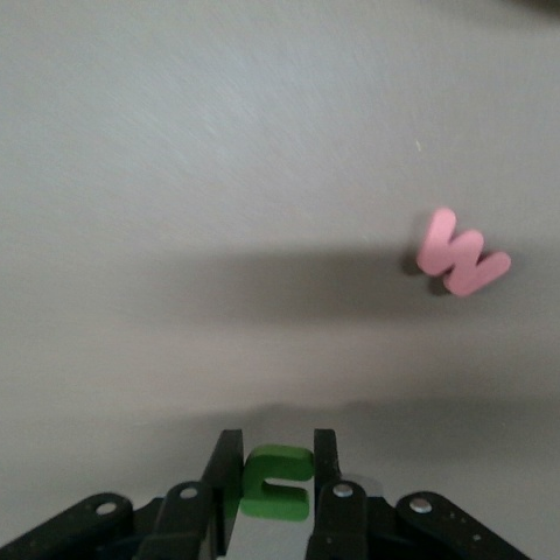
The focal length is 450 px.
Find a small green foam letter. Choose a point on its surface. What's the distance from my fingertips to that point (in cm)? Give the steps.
Where the fingertips would meet: at (276, 456), depth ≈ 16.4 cm
Small green foam letter: at (275, 481), depth ≈ 15.5 cm
Forward = object depth - fingertip depth = 15.5 - 16.4 = -0.9 cm
Right of the fingertips ≈ 0.0 cm
Down from the fingertips ≈ 0.5 cm
Distance = √(forward² + right² + down²) = √((-0.9)² + 0.0² + 0.5²) = 1.0 cm
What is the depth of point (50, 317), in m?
0.189
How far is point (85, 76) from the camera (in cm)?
16.9
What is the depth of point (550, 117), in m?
0.170
